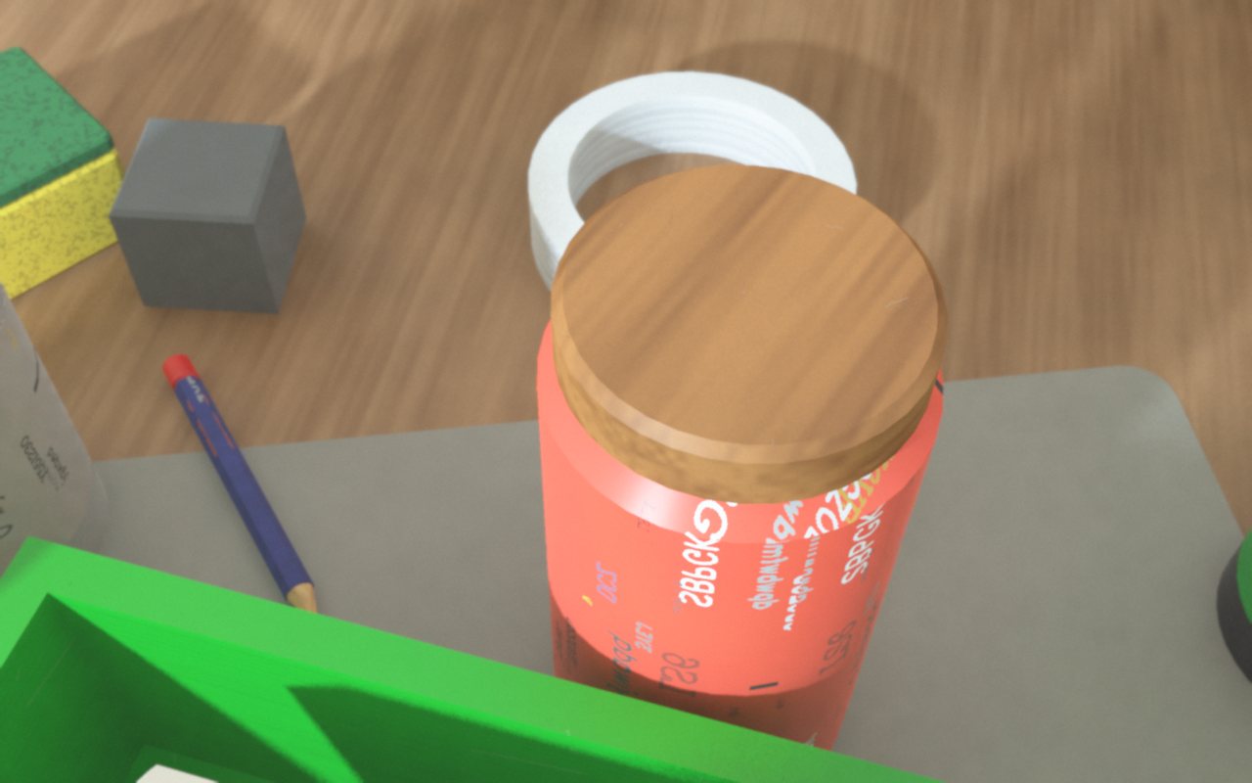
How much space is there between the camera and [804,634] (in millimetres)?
247

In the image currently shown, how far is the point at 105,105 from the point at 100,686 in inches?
9.61

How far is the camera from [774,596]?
0.761 ft

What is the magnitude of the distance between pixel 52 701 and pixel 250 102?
251 millimetres

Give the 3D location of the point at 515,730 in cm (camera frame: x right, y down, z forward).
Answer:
(-2.1, 6.3, 25.7)

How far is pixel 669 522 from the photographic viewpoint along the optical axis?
0.22 metres

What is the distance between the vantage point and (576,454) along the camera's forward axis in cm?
22.6

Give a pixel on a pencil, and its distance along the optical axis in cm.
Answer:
[241, 483], 36.5 cm

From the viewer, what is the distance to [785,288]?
22.4 cm

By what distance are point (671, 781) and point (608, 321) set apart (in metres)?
0.09

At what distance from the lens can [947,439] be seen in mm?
387

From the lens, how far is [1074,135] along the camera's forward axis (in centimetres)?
46.7

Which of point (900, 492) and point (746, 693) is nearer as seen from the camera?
point (900, 492)

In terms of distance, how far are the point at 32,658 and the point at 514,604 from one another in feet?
0.40

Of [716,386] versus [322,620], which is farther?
[322,620]

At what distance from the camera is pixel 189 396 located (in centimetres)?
38.3

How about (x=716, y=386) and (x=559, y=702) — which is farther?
(x=559, y=702)

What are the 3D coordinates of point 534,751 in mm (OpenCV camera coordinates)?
(-17, 69, 262)
